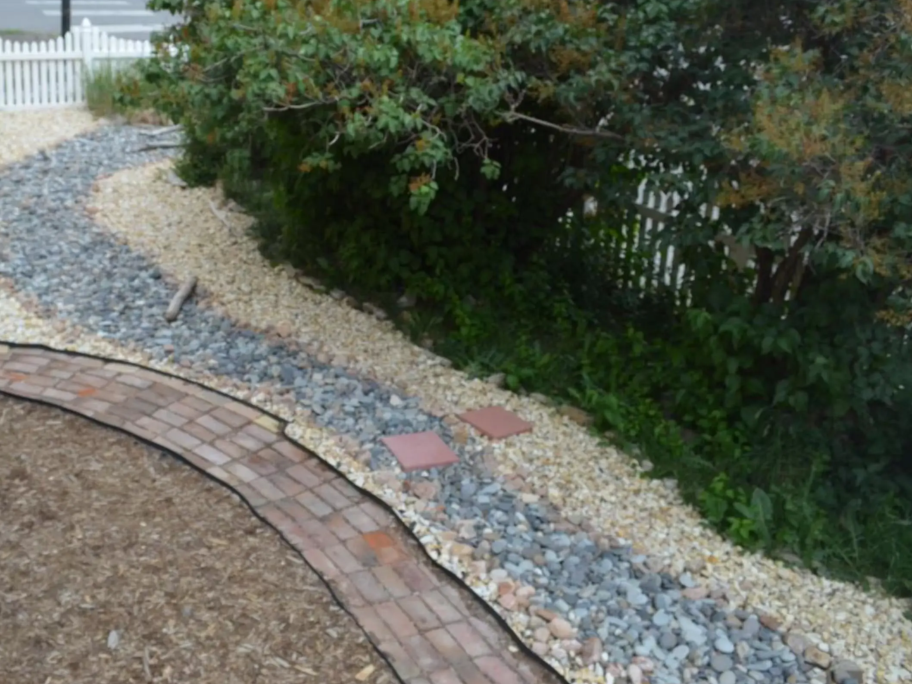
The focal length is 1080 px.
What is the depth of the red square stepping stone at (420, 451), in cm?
468.8
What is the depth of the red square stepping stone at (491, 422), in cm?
498.4
